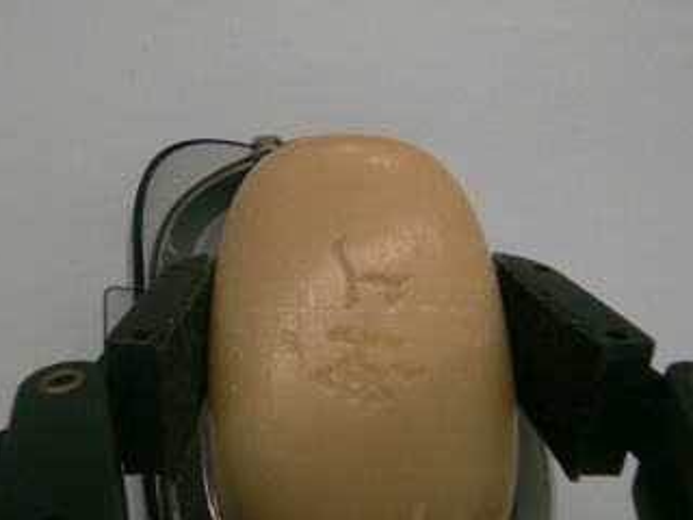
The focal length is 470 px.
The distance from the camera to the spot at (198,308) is 8.2 cm.
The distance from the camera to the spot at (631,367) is 7.0 cm.
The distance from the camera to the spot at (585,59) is 25.6 cm.
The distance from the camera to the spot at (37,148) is 18.5 cm.
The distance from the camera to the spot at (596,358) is 7.1 cm.
